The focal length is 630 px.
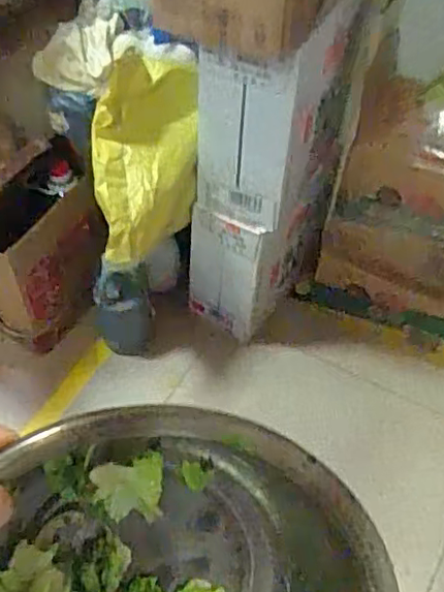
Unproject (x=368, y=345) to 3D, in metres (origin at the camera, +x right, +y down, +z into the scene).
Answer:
(0.322, 0.115, 1.450)

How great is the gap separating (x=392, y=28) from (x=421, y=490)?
0.87 m

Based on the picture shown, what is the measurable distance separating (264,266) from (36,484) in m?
0.98

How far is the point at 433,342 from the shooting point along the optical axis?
1385 mm

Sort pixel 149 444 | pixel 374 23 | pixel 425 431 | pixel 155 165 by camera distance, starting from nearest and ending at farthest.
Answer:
pixel 149 444
pixel 155 165
pixel 374 23
pixel 425 431

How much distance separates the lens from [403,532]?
122.2 centimetres

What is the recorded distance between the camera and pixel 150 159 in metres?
1.08

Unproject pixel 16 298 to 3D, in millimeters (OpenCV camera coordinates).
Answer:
(-421, 4, 1251)

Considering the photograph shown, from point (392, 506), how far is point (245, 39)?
2.982 ft

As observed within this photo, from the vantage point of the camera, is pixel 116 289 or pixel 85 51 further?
pixel 116 289

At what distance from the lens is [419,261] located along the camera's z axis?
1.27m

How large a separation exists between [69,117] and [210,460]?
2.690 ft

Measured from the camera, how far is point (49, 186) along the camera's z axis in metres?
1.26

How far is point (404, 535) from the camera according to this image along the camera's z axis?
1.22 metres

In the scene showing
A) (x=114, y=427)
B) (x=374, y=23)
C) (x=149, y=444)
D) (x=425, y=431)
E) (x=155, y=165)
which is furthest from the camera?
(x=425, y=431)

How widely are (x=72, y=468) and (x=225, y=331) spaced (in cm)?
97.5

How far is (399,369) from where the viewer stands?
56.83 inches

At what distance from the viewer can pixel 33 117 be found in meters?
1.16

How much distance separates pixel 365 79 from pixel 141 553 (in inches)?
40.30

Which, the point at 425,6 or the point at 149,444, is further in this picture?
the point at 425,6

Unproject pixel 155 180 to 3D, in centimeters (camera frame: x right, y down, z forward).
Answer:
(-11.5, -19.4, 108.1)

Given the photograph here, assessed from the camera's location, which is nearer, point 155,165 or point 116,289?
point 155,165

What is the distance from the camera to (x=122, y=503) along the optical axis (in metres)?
0.50
